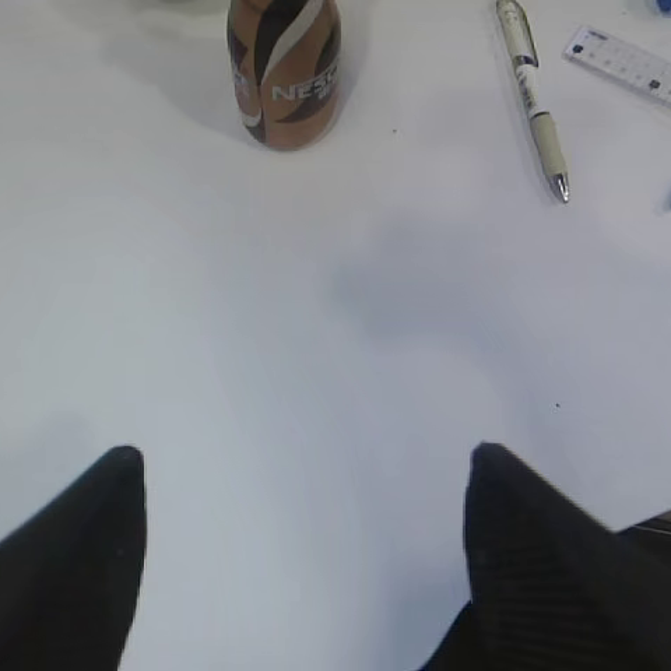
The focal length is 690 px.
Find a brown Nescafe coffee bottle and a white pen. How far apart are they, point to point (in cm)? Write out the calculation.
Brown Nescafe coffee bottle: pixel (284, 41), depth ≈ 30.9 cm
White pen: pixel (517, 31), depth ≈ 42.0 cm
Gap in the image plane ≈ 14.8 cm
Depth gap = 42.0 − 30.9 = 11.1 cm
Distance = √(gap in the image plane² + depth gap²) = √(14.8² + 11.1²) = 18.5 cm
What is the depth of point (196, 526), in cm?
35.4
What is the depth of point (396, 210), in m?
0.398
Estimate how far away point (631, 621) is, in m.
0.069
